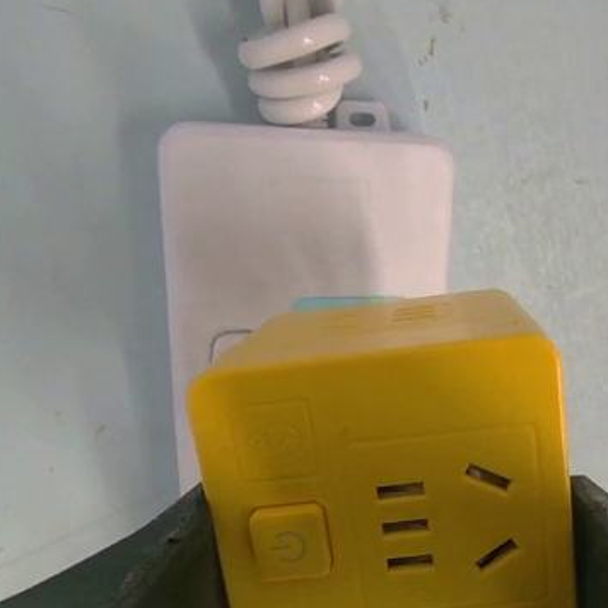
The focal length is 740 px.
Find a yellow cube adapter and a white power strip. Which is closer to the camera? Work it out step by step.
Yellow cube adapter: at (378, 410), depth ≈ 11.1 cm
White power strip: at (303, 210), depth ≈ 19.4 cm
Depths: 11.1 < 19.4
Answer: yellow cube adapter
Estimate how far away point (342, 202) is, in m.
0.196
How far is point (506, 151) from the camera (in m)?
0.235
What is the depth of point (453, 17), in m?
0.217
